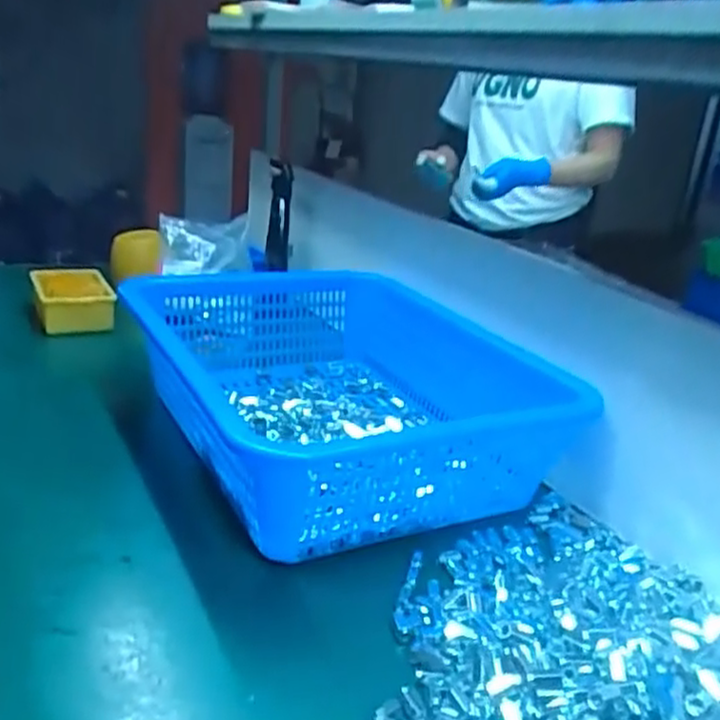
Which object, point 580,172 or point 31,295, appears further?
point 580,172

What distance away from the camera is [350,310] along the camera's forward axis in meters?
1.007

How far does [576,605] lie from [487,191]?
1.152 meters

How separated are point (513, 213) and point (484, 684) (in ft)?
4.585

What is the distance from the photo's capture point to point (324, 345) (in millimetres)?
1040

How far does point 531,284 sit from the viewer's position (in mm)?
1259

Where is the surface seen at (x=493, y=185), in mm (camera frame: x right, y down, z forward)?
(288, -376, 1546)

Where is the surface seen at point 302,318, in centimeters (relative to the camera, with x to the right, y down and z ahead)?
(-7.9, -5.7, 98.7)

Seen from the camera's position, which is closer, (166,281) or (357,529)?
(357,529)

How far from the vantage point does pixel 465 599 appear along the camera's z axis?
55.9cm

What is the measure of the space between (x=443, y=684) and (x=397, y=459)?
6.61 inches

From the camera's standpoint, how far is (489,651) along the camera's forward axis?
0.486 meters

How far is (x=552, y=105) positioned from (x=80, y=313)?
1.185 meters

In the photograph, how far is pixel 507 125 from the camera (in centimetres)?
181.5

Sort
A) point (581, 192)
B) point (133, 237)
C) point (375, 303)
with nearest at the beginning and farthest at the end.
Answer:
1. point (375, 303)
2. point (133, 237)
3. point (581, 192)

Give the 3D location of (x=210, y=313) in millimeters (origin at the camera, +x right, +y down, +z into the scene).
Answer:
(-194, -60, 935)

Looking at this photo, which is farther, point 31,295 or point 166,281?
point 31,295

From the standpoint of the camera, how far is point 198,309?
3.016ft

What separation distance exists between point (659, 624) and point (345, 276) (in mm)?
584

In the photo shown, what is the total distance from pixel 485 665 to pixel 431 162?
1387 mm

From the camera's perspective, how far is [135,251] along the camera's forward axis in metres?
1.264

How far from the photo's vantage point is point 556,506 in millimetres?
721

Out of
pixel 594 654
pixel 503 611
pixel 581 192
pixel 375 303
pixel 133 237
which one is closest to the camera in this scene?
pixel 594 654
